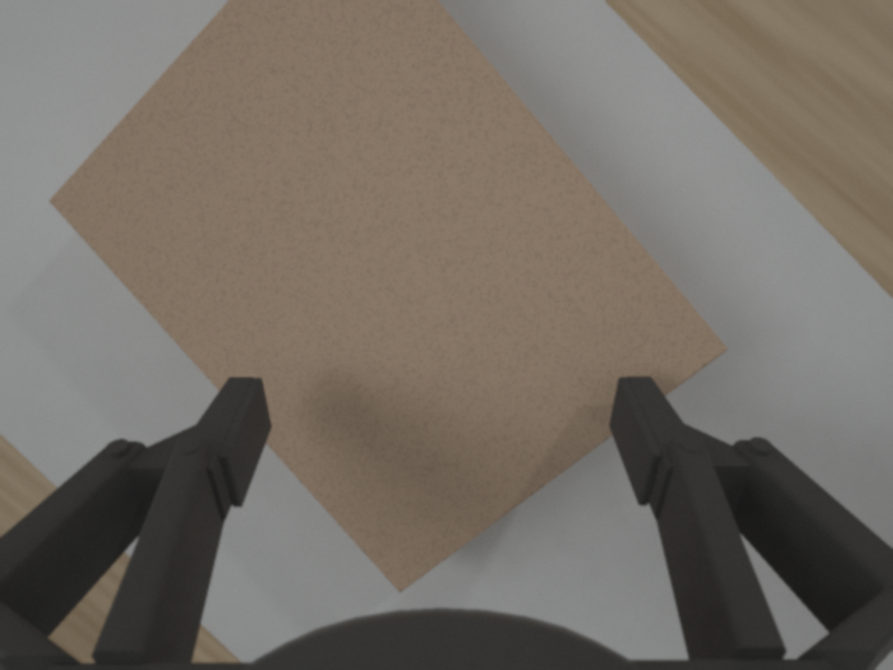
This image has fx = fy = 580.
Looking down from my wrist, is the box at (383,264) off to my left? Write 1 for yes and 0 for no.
1

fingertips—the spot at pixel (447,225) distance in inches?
Looks like 1.9 in.

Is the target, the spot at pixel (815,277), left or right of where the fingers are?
Right, that's it.

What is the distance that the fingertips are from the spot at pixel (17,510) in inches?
7.1 in from the fingertips.

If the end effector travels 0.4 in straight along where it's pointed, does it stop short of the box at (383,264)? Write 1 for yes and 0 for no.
1

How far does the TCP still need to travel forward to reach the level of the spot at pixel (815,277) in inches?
Approximately 1.3 in.

